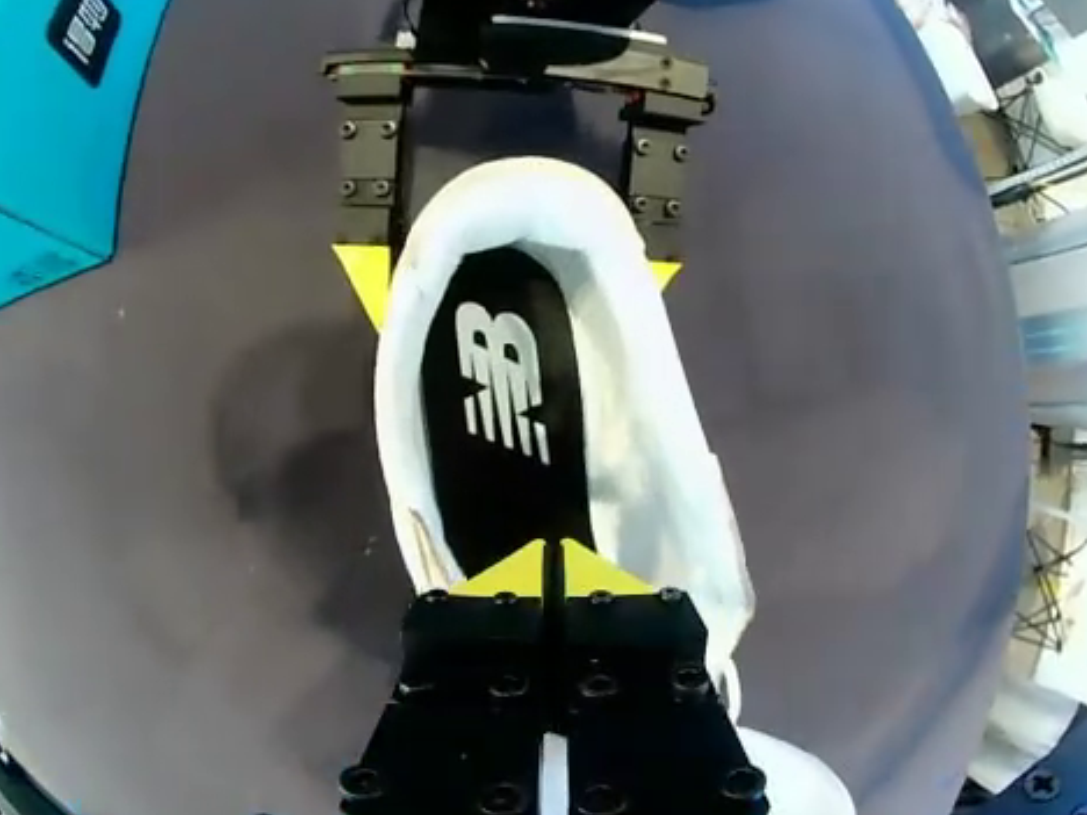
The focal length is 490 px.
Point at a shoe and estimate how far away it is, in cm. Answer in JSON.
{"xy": [537, 414], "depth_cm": 17.4}
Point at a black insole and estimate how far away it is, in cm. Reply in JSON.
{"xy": [500, 379], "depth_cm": 17.0}
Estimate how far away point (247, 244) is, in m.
0.188
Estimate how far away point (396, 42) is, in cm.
20.5
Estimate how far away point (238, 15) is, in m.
0.191
